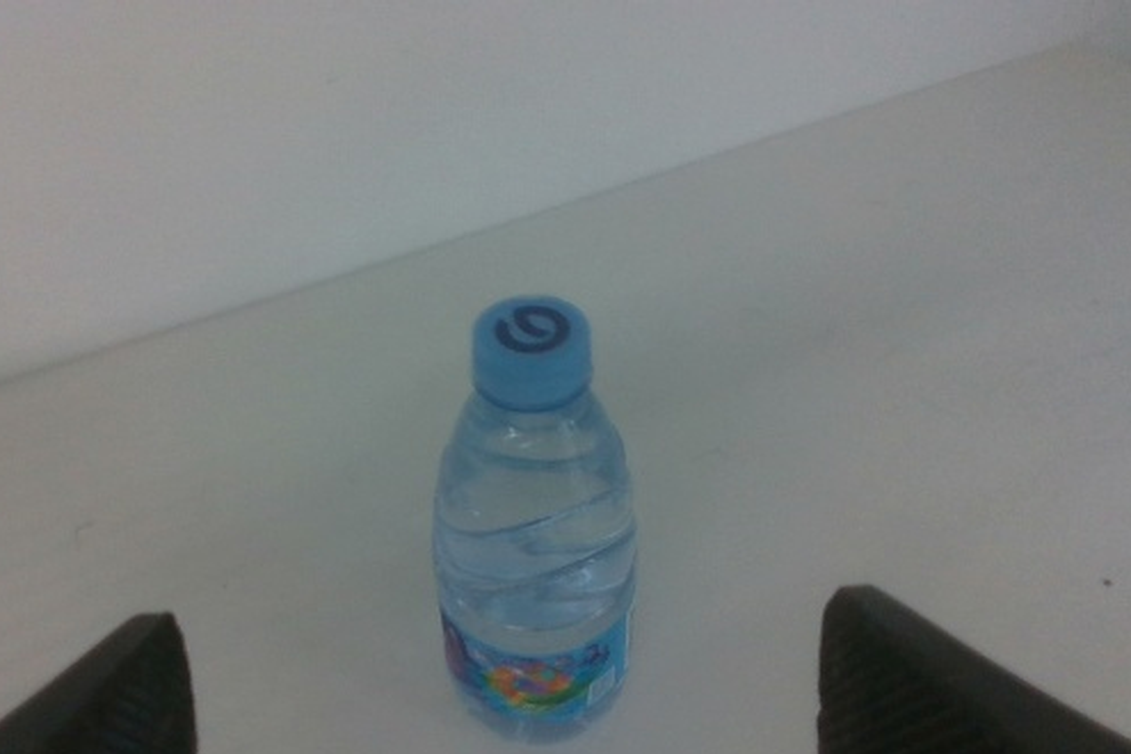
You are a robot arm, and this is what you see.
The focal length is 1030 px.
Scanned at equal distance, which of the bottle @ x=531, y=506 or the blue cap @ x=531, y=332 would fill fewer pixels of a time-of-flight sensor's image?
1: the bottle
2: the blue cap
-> 2
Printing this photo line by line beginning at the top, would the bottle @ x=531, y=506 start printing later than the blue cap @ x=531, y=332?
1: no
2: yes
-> 2
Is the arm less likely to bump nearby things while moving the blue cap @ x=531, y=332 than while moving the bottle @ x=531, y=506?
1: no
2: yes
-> 2
